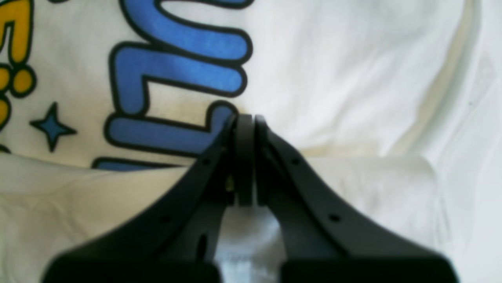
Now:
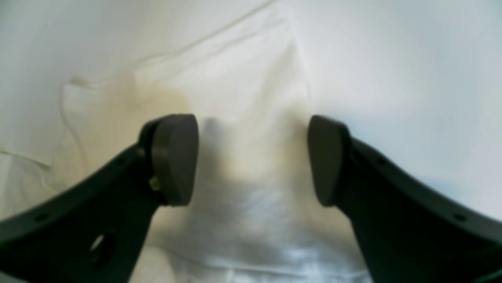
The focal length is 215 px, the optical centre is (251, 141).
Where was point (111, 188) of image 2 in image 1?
on the gripper
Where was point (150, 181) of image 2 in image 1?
on the gripper
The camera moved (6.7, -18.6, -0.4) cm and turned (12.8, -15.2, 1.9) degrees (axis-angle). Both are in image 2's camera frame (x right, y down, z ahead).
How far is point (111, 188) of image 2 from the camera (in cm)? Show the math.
Match in image 1: it moves with the camera, so can't triangulate
Depth ≈ 6.3 cm
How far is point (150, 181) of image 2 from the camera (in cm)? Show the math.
Match in image 1: it moves with the camera, so can't triangulate
Depth ≈ 7.8 cm
